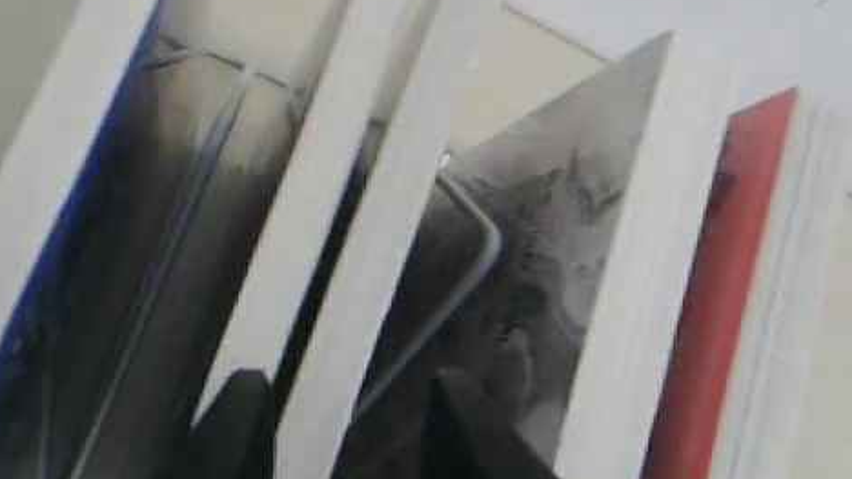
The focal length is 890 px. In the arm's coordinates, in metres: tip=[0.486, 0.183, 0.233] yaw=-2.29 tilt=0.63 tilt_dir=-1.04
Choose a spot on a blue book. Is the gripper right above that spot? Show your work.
Blue book: at (13, 345)
Spot straight below the gripper: (310, 428)
Error right in the picture ≈ -0.049 m
Error up in the picture ≈ 0.013 m
Picture right, in the arm's axes = (cos(yaw), sin(yaw)) = (cos(-2.29), sin(-2.29)) = (-0.659, -0.752)
Picture up, in the arm's axes = (-sin(yaw), cos(yaw)) = (0.752, -0.659)
Move = error right × picture right + error up × picture up = -0.049 × (-0.659, -0.752) + 0.013 × (0.752, -0.659) = (0.042, 0.028) m
New position = tip + move = (0.486, 0.183) + (0.042, 0.028) = (0.528, 0.211) m
Distance to move = √(0.042² + 0.028²) = 0.050 m
Lined up (within 0.02 m)? 0.050 ≥ 0.02, so no
